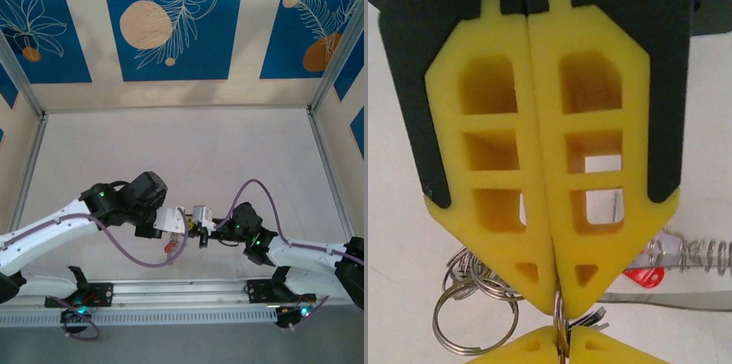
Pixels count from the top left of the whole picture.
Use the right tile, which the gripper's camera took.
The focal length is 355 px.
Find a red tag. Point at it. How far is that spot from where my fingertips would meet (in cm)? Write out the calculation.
Where the fingertips would meet: at (566, 346), depth ≈ 9.4 cm
Red tag: at (643, 278), depth ≈ 26.3 cm
Ahead = object depth − fingertip depth = 26.3 − 9.4 = 16.9 cm
Right of the fingertips ≈ 6.0 cm
Down from the fingertips ≈ 1.2 cm
Straight-line distance = √(ahead² + right² + down²) = √(16.9² + 6.0² + 1.2²) = 18.0 cm
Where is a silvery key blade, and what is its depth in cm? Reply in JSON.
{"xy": [722, 295], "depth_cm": 25.4}
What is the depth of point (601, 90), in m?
0.071
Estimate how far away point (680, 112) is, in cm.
6.0
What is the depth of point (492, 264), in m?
0.077
